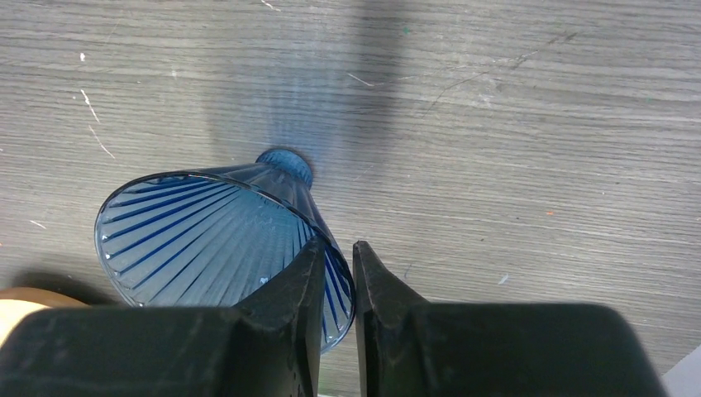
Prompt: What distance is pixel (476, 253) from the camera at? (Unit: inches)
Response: 8.3 in

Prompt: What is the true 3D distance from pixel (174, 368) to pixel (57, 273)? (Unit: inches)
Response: 12.4 in

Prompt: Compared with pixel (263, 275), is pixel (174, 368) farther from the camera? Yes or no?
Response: no

